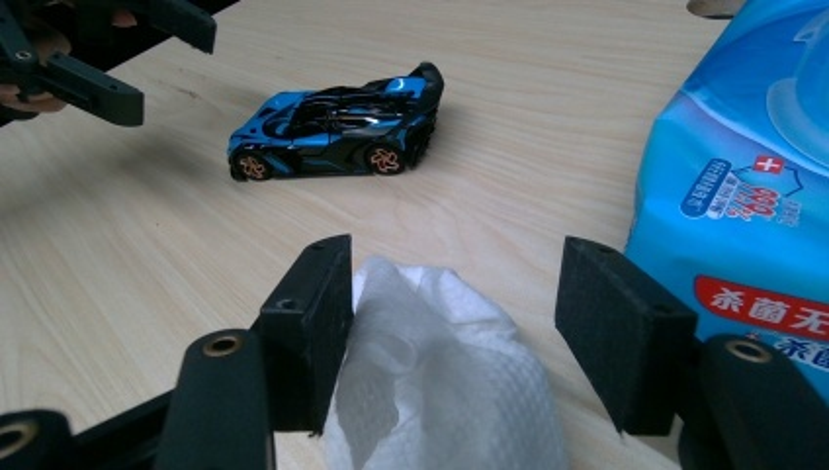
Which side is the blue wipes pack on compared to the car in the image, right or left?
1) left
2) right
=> 2
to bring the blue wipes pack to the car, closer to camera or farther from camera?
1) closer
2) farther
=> 2
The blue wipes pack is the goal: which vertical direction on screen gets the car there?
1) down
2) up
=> 1
